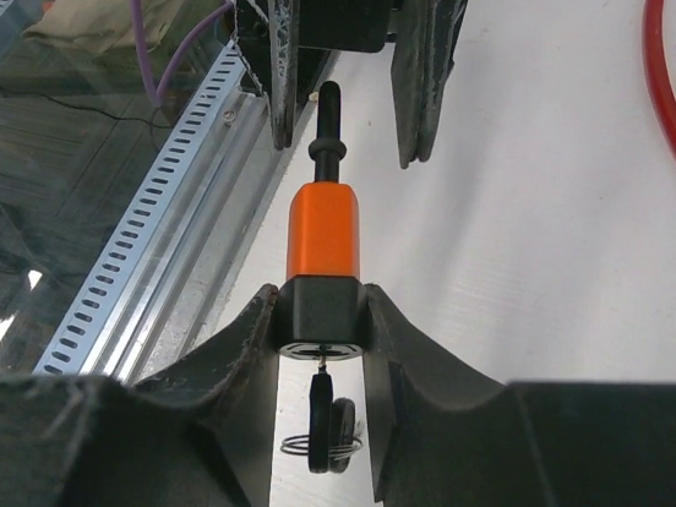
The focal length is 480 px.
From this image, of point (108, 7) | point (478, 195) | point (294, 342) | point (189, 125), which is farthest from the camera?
point (108, 7)

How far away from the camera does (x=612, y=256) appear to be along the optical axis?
320 mm

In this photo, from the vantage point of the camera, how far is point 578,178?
34.9 centimetres

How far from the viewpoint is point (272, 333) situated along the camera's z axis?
11.8cm

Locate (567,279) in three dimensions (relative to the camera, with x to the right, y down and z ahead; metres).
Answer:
(0.153, 0.017, 0.319)

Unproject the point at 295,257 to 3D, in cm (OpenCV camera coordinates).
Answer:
(-1.1, 0.1, 11.9)

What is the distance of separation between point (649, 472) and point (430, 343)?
67mm

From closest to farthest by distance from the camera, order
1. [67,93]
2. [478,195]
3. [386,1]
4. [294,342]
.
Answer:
[294,342]
[386,1]
[478,195]
[67,93]

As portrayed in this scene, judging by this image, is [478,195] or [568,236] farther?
[478,195]

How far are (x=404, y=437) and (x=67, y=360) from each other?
36.4 centimetres

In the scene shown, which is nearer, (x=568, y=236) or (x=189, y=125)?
(x=568, y=236)

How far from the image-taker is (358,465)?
292 millimetres

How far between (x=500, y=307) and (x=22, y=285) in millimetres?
383

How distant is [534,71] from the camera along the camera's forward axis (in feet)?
1.304

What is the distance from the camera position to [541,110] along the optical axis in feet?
1.245

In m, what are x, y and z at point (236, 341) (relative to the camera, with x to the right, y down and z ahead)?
(-0.021, 0.018, 0.098)

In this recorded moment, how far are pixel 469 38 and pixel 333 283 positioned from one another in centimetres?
38.8

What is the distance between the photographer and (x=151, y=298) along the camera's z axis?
36.9cm

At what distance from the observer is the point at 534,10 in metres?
0.426

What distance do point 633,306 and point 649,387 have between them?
317 millimetres

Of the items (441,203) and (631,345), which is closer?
(631,345)

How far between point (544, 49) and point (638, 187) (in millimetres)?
150

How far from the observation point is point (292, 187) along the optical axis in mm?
386
